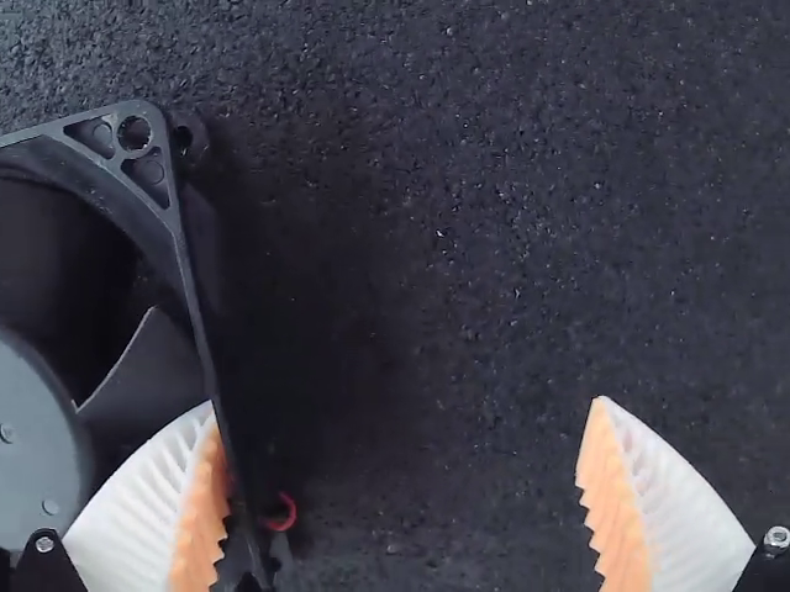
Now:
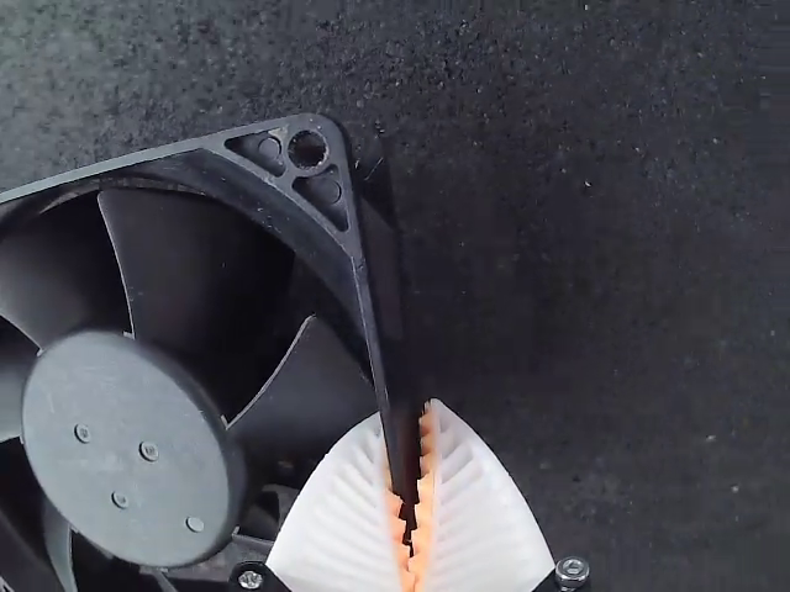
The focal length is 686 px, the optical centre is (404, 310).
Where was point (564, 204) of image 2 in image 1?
[407, 254]
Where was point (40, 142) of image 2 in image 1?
out of view
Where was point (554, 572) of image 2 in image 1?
on the gripper
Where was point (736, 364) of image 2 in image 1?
hidden
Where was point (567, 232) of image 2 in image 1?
[409, 286]
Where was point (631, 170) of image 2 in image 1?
[487, 218]
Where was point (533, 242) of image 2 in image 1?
[370, 296]
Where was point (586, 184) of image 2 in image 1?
[434, 232]
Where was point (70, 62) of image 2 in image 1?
out of view
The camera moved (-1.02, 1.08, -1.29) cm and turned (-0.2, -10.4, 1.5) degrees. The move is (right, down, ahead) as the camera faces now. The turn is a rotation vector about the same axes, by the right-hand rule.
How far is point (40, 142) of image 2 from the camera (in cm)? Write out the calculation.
Same point in image 1: out of view, so can't triangulate
Estimated depth ≈ 14.4 cm
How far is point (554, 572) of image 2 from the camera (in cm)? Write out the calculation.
Same point in image 1: it moves with the camera, so can't triangulate
Estimated depth ≈ 10.0 cm
